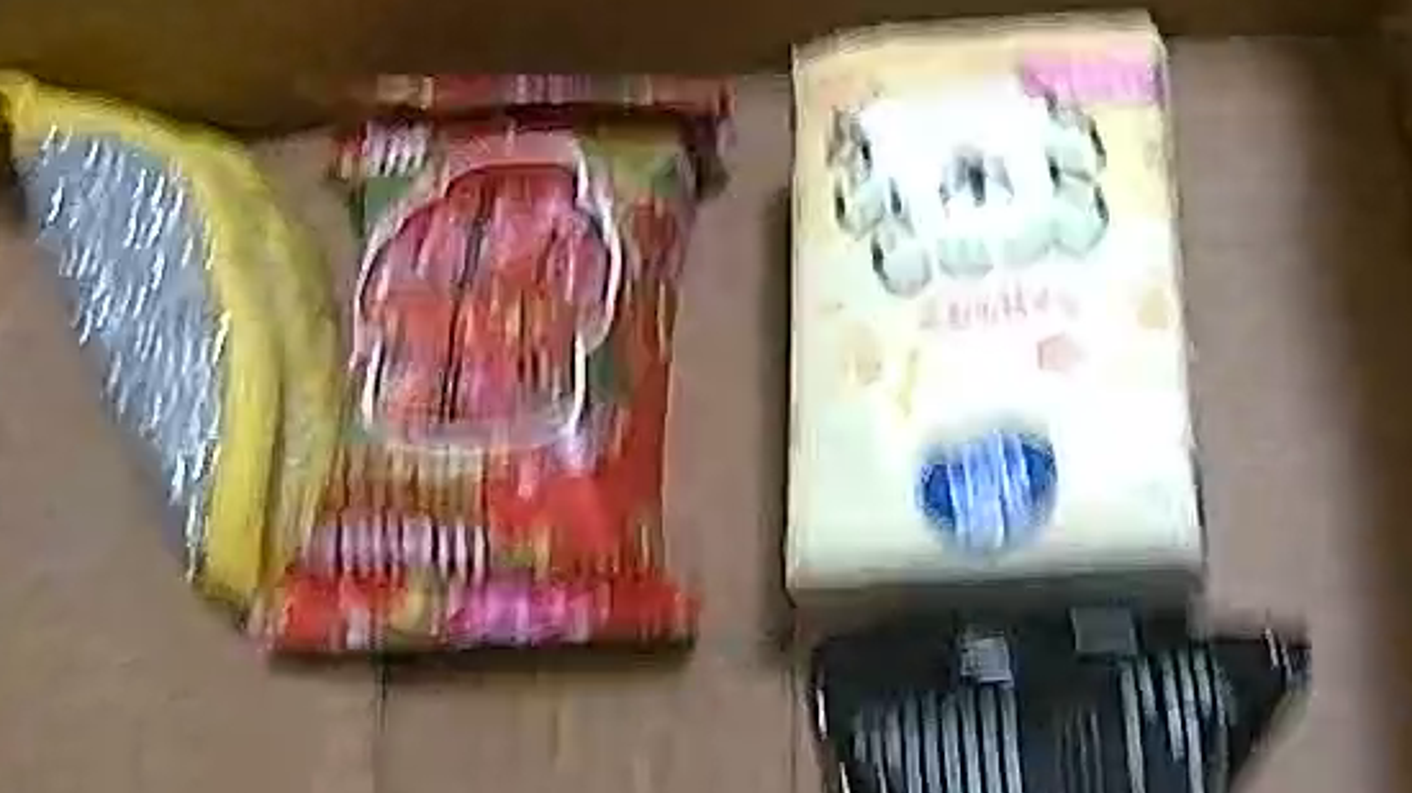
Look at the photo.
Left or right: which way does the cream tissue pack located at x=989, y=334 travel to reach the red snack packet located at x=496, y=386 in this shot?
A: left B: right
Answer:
A
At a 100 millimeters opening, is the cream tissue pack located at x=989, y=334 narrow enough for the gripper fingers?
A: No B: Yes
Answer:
B
